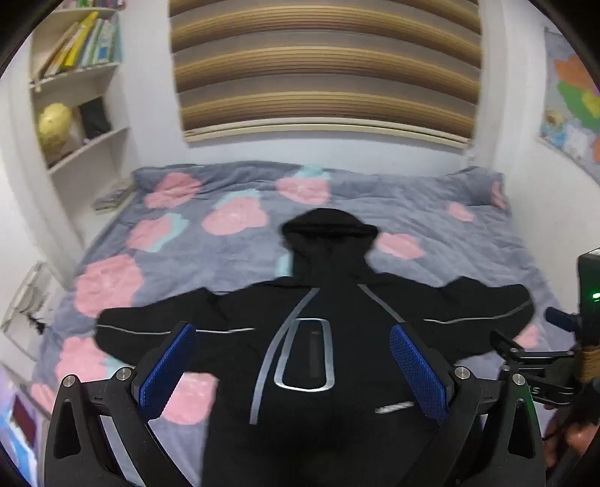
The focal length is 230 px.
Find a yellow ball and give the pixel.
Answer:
(56,124)

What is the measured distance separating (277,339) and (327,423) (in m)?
0.22

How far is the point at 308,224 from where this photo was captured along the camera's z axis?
0.71 meters

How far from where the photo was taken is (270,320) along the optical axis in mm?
542

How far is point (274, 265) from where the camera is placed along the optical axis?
690mm

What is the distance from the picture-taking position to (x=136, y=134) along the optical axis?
92.6cm

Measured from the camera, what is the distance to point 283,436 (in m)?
0.33

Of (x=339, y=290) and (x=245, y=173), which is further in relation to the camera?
(x=245, y=173)

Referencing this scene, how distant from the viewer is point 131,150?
3.236 ft

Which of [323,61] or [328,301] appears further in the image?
[323,61]

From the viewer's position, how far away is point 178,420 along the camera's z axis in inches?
13.73

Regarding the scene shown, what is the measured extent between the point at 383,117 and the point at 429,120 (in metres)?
0.25

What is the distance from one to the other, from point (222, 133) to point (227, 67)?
0.33m

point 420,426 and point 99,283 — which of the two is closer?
point 420,426

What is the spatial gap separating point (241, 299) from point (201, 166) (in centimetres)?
82.2

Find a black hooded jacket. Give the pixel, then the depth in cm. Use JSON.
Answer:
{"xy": [323, 311], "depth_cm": 55.6}

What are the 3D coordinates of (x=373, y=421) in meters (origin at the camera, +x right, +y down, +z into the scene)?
(0.154, 0.324, 0.347)

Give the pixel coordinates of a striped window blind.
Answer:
[323,71]

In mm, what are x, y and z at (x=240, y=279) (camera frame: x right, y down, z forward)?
(-156, 70, 653)

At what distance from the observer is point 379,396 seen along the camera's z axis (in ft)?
1.27
